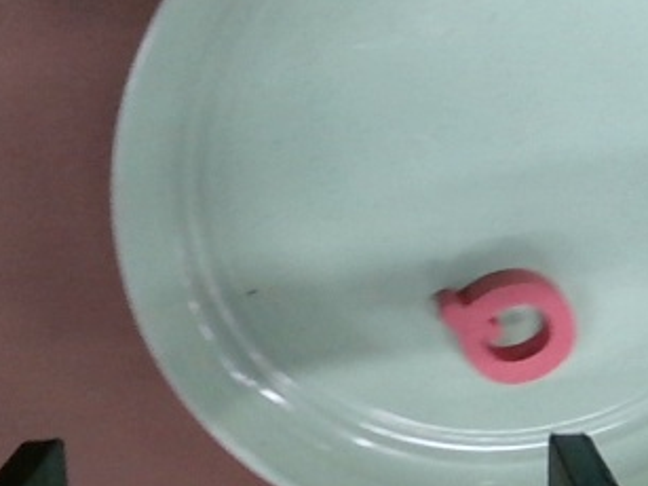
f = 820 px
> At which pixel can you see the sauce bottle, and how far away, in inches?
Sauce bottle not visible.
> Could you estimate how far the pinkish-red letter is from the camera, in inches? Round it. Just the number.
9
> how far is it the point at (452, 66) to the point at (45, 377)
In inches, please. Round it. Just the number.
6
